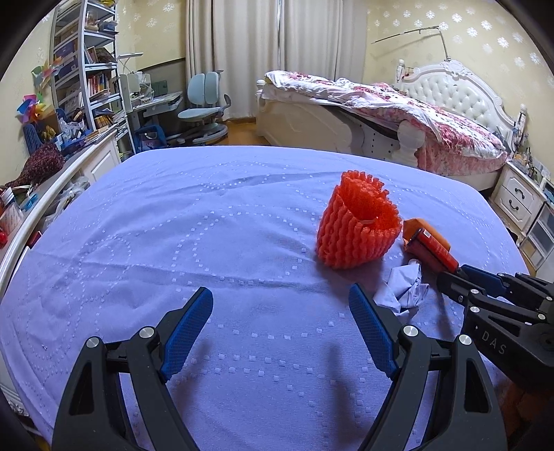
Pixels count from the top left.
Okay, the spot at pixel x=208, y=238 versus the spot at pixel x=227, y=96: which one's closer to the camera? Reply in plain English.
The spot at pixel x=208, y=238 is closest.
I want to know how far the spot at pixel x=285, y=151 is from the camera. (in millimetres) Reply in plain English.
342 millimeters or so.
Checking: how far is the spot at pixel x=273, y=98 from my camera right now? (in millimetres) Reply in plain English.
Looks like 1450 millimeters.
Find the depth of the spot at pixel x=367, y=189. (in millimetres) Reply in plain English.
I'd estimate 136 millimeters.
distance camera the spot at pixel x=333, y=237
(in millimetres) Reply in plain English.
Close to 153 millimeters.
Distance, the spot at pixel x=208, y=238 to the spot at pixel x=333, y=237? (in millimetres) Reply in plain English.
The distance is about 113 millimeters.
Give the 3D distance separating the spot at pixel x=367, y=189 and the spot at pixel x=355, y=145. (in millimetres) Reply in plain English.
Just about 782 millimeters.
